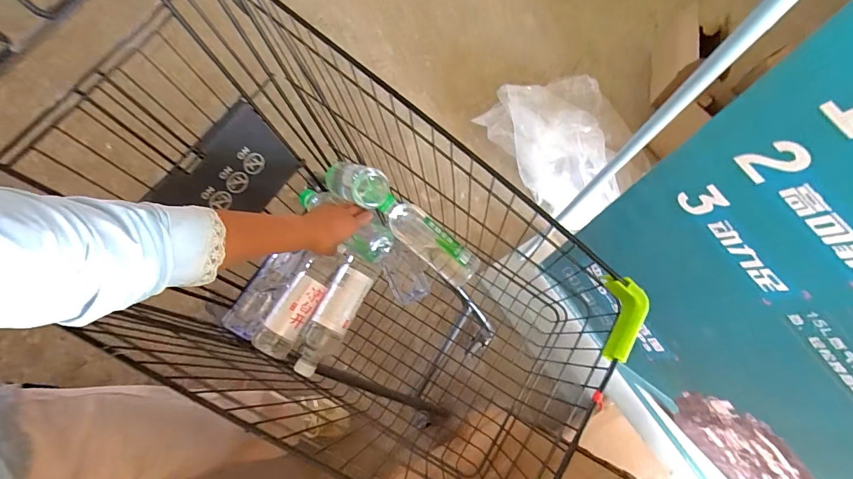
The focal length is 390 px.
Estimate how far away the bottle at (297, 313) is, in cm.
68.0
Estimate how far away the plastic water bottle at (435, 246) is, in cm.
66.8
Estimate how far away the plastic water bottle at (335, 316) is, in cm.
67.1
